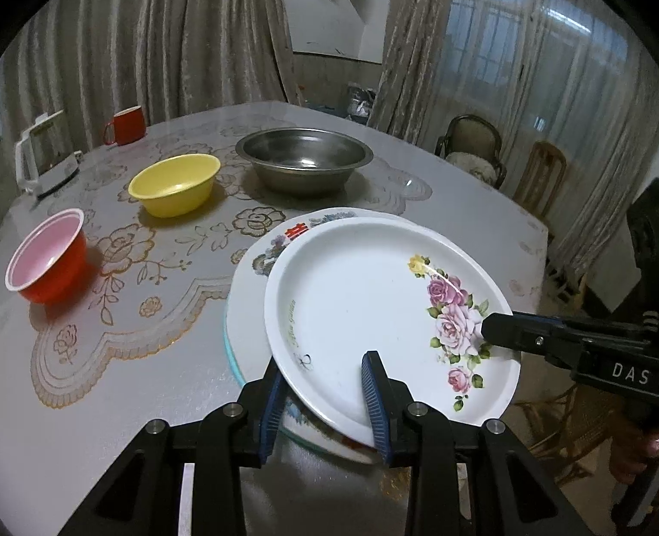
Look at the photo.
What depth does the camera see pixel x=413, y=278 at? Answer: About 17.2 cm
Could you check if the yellow bowl at x=177, y=184 is closer to the camera than 45 cm? Answer yes or no. Answer: Yes
Give me the direct distance from the rose plate at x=370, y=298 to pixel x=369, y=259. Answer: About 2.9 cm
How far back from the lens is the steel bowl at x=304, y=160? Answer: About 37.3 cm
I want to know how far pixel x=409, y=237 is from the camera. Answer: About 18.1 cm
does the rose plate at x=370, y=298 exceed 7 cm in distance from the camera
Answer yes or no. Answer: Yes
what's the real distance the yellow bowl at x=177, y=184 to the steel bowl at x=304, y=160 Answer: About 18.6 cm
Which is the more distant of the red mug at x=127, y=126 and pixel x=164, y=181? Answer: The red mug at x=127, y=126
